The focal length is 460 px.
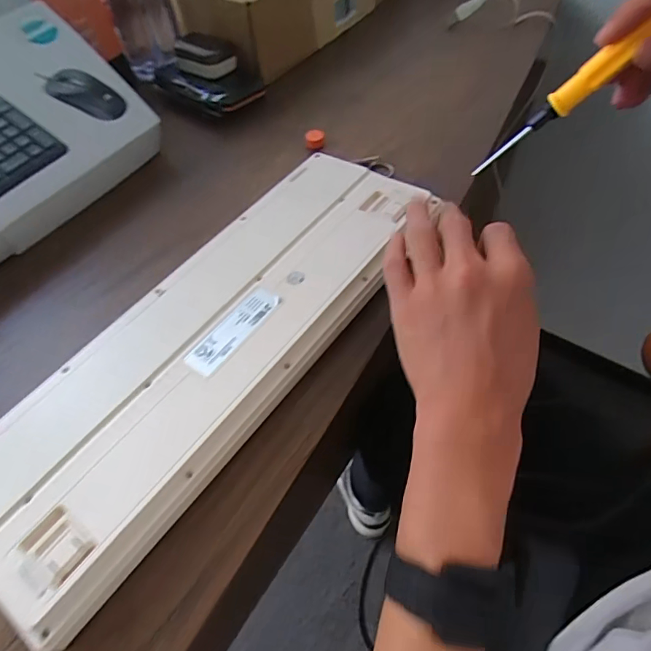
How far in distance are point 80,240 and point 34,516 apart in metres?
0.26

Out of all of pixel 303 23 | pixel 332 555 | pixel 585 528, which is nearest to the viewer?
pixel 585 528

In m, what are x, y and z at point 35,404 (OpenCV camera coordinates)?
(-0.197, 0.054, 0.305)

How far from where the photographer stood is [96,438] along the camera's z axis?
286mm

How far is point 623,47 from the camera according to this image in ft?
0.85

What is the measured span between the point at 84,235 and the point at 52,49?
0.17m

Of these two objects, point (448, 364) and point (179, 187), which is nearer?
point (448, 364)

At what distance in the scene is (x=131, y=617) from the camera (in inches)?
9.73

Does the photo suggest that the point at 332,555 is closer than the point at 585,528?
No

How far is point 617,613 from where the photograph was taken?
13.59 inches

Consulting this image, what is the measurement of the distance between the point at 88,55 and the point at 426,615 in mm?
534

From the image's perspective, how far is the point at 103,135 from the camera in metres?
0.44

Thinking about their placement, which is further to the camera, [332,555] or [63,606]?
[332,555]

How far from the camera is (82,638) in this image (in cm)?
24.1

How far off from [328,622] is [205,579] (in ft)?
2.50

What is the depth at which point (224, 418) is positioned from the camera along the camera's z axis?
0.944 ft

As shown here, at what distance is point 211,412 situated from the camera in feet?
0.95

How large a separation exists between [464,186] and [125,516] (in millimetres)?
488

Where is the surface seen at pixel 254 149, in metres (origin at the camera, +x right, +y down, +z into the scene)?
(-0.078, -0.188, 0.511)

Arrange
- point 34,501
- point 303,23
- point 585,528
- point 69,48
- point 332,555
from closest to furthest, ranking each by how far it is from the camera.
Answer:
point 34,501, point 585,528, point 69,48, point 303,23, point 332,555

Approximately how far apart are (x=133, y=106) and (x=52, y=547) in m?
0.40

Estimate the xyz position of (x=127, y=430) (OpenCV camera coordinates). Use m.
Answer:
(-0.126, 0.068, 0.287)

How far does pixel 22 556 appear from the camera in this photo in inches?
9.51
